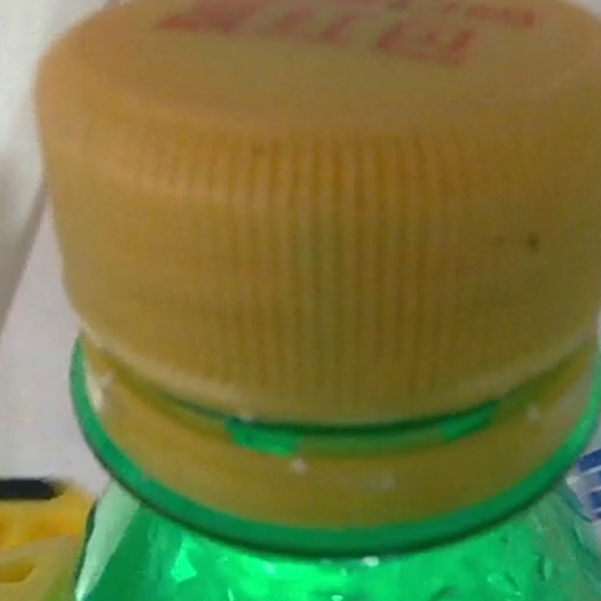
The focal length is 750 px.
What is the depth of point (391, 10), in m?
0.069
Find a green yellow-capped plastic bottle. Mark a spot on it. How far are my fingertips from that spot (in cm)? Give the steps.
Where the fingertips would meet: pixel (322, 577), depth ≈ 9.4 cm
Green yellow-capped plastic bottle: pixel (339, 182), depth ≈ 4.9 cm
Forward = object depth - fingertip depth = 4.9 - 9.4 = -4.5 cm
Right of the fingertips ≈ 0.0 cm
Down from the fingertips ≈ -4.2 cm
Distance = √(forward² + right² + down²) = √((-4.5)² + 0.0² + (-4.2)²) = 6.2 cm
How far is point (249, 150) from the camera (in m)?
0.049
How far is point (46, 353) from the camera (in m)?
0.523
